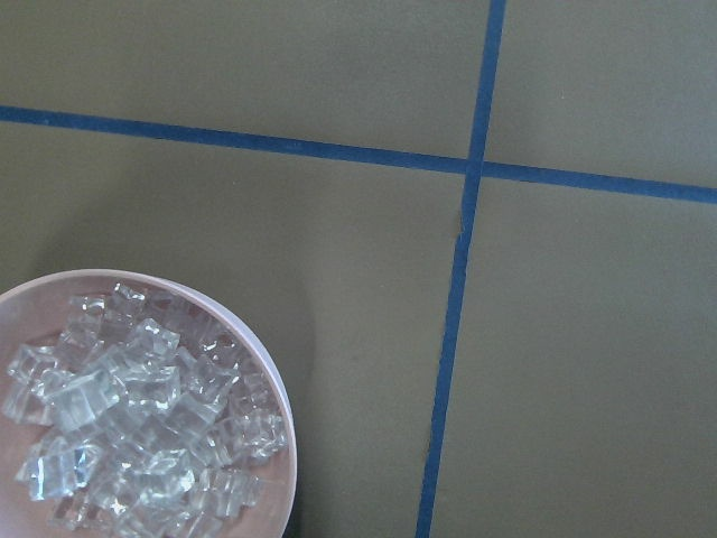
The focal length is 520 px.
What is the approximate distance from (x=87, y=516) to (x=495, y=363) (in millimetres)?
282

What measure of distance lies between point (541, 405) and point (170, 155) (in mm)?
306

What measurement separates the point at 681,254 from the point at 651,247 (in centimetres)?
2.1

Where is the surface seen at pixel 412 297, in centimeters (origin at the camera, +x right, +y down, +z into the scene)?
(3.6, 2.1, 35.5)

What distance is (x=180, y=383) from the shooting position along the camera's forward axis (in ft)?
1.007

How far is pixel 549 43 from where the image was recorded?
0.336 metres

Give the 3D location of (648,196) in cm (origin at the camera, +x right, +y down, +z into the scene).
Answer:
(19.2, -4.7, 34.4)

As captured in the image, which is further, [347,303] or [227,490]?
[347,303]

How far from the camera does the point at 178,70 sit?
1.128ft

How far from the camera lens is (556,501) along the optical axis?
14.40 inches

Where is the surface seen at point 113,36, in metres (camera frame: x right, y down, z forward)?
(-0.163, -0.153, 0.343)

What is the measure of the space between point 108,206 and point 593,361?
349mm

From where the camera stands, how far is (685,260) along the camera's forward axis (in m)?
0.348

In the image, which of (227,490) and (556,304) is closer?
(227,490)

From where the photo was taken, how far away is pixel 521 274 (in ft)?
1.153

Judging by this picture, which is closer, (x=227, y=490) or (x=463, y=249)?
(x=227, y=490)

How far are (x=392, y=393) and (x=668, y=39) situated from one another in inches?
11.67

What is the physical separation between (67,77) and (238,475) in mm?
284

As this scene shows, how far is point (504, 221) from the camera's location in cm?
34.8

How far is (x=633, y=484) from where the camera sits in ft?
1.192

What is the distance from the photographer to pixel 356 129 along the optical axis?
0.345 m
